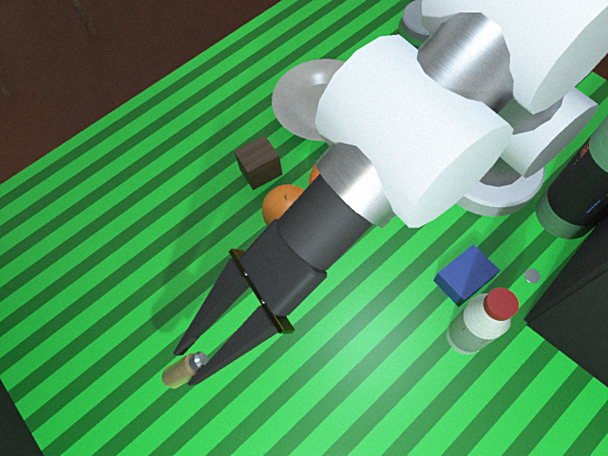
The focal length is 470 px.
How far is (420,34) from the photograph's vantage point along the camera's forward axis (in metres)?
0.614

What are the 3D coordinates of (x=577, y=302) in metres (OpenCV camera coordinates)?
(0.277, 0.076, 0.473)

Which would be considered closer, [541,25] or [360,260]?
[541,25]

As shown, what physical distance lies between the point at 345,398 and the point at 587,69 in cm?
41.5

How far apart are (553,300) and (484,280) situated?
0.282 ft

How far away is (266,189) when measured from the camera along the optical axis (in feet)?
2.252

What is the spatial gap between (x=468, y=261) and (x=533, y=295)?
9.6 cm

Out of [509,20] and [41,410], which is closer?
[509,20]

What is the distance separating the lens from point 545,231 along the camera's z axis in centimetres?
63.4

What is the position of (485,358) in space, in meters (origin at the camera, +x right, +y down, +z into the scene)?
(0.221, 0.158, 0.566)

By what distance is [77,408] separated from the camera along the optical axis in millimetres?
565

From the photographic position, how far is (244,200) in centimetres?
68.0

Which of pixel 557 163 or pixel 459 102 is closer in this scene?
pixel 459 102

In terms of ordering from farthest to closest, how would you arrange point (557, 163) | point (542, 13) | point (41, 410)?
point (557, 163)
point (41, 410)
point (542, 13)

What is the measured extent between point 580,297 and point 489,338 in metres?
0.096

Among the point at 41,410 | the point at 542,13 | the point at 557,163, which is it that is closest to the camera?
the point at 542,13

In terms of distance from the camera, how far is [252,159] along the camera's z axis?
2.136ft

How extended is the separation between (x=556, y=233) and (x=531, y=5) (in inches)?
15.66

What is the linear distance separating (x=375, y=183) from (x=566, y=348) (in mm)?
363

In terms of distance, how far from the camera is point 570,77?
0.357 m

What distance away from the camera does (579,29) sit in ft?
0.966

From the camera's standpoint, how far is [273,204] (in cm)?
60.4

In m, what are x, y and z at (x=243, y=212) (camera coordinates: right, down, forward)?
(-0.087, -0.023, 0.672)
